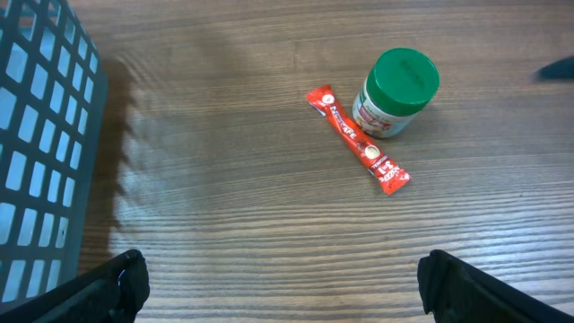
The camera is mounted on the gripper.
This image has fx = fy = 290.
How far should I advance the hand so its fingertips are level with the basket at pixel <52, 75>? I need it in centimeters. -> About 17.8 centimeters, forward only.
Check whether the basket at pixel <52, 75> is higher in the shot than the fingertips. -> Yes.
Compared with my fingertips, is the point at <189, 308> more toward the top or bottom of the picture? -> The point at <189, 308> is closer to the bottom edge than the fingertips.
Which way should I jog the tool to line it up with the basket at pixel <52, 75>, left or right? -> left
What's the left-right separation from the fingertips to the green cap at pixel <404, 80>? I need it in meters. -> 0.114 meters right.
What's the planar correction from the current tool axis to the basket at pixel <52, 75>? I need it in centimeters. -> It's 19.7 centimeters left and 3.1 centimeters up.
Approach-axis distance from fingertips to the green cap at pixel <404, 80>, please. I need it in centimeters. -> Approx. 21.8 centimeters.
